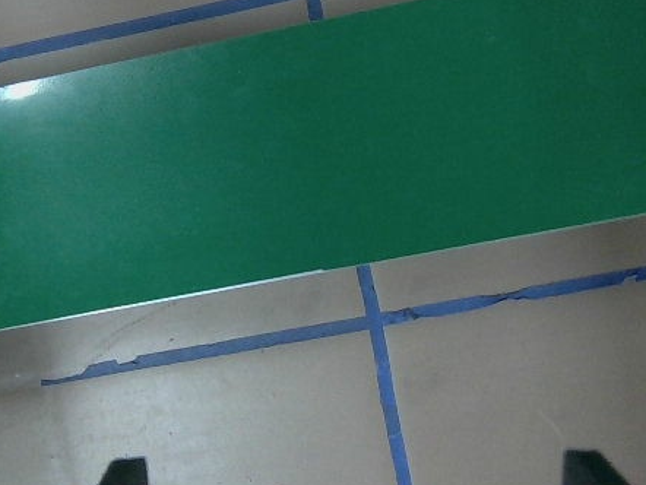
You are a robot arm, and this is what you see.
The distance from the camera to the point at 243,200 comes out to 408 mm.
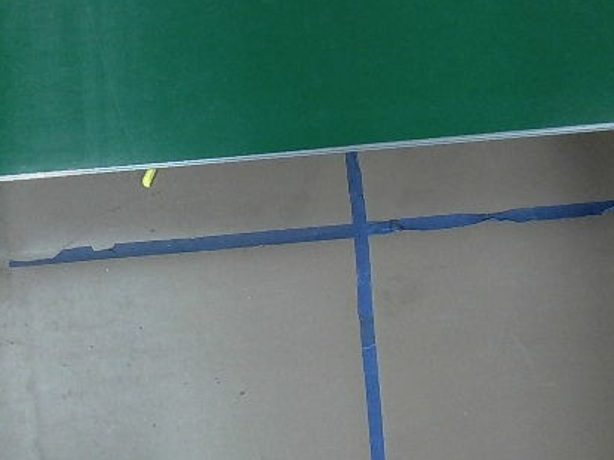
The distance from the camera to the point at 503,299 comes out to 493 mm.
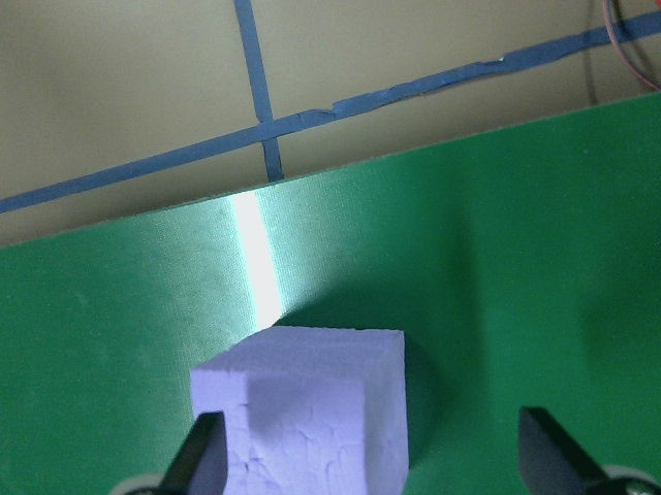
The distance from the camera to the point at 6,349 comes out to 260 mm.
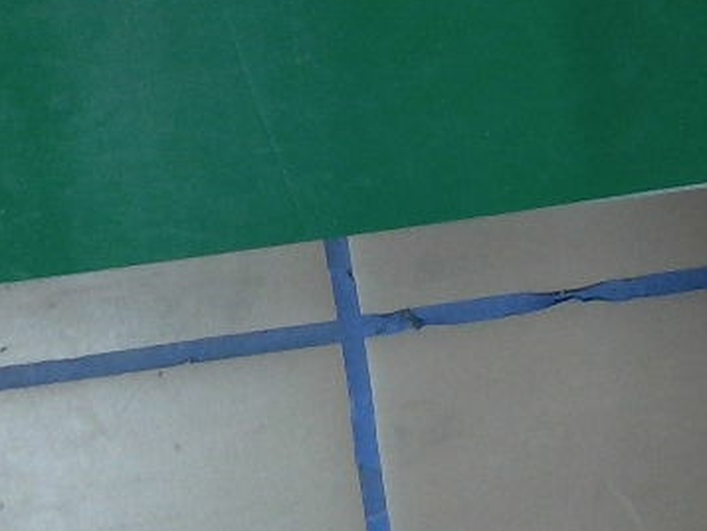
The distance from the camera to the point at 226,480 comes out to 410 mm.
